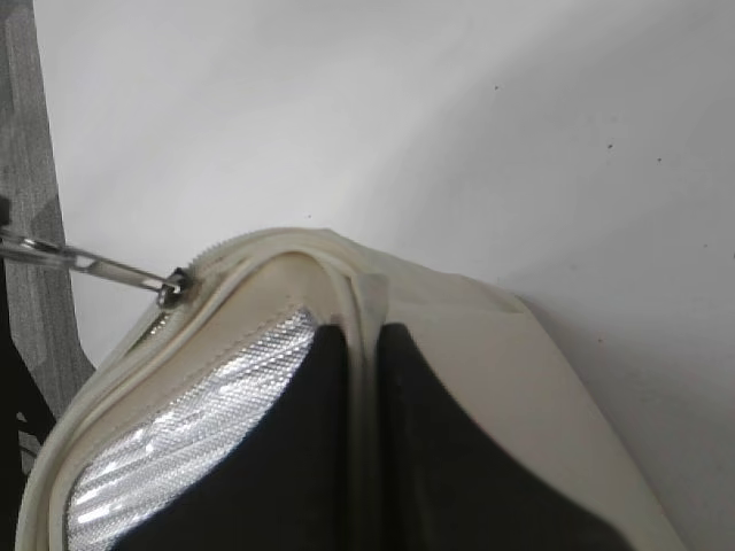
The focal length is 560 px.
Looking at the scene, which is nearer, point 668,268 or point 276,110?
point 668,268

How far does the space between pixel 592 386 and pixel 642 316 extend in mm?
32

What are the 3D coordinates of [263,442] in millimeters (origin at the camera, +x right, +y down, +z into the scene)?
(-14, 26, 77)

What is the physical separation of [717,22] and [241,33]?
0.27 m

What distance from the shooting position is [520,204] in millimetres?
245

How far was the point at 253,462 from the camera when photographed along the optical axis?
0.07m

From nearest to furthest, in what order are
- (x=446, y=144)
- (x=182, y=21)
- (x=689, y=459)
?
(x=689, y=459), (x=446, y=144), (x=182, y=21)

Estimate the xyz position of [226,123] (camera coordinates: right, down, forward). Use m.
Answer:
(-0.091, -0.084, 0.360)

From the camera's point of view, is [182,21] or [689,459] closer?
[689,459]

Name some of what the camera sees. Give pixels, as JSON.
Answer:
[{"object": "bag", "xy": [365, 346]}]

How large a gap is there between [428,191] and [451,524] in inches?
8.70

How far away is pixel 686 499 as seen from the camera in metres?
0.19

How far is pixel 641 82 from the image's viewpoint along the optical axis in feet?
0.76

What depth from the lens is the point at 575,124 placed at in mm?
241

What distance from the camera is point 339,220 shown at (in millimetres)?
293

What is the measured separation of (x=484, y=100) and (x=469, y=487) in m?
0.23

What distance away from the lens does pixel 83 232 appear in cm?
41.0

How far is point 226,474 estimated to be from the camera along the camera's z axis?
0.228 feet
